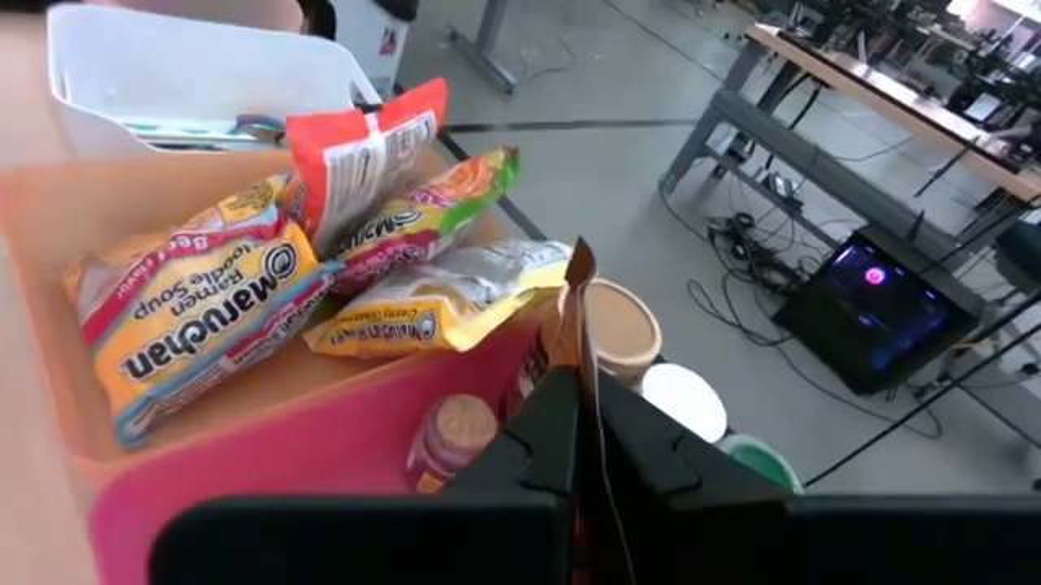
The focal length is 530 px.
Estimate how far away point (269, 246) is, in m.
0.271
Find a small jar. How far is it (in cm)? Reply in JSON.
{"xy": [461, 424], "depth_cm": 25.9}
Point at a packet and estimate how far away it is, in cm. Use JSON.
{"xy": [192, 298], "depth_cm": 25.5}
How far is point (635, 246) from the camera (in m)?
2.177
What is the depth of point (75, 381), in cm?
26.5
